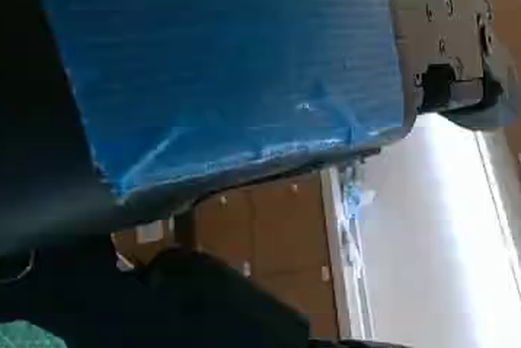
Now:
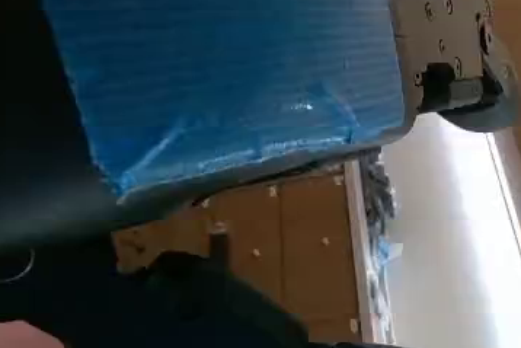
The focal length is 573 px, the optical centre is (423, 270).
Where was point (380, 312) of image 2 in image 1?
[352, 260]
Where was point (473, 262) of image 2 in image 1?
[446, 209]
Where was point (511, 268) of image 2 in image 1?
[484, 215]
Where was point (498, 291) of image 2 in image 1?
[471, 239]
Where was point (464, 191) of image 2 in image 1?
[437, 136]
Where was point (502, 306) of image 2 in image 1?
[475, 254]
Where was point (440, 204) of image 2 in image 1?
[412, 150]
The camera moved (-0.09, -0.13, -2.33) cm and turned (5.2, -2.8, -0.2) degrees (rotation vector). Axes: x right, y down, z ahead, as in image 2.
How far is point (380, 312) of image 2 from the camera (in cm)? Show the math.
Match in image 1: (352, 260)
Lens distortion: small
Corrected for the turn = (352, 260) rotated by (-5.2, 2.8, 0.2) degrees = (380, 312)
Disparity in x = 380 - 380 = 0 px, too small to triangulate
Depth ~ 195.0 cm
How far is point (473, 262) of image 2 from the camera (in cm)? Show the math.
Match in image 1: (446, 209)
Lens distortion: small
Corrected for the turn = (446, 209) rotated by (-5.2, 2.8, 0.2) degrees = (474, 261)
Disparity in x = 474 - 473 = 1 px, too small to triangulate
Depth ~ 210.4 cm
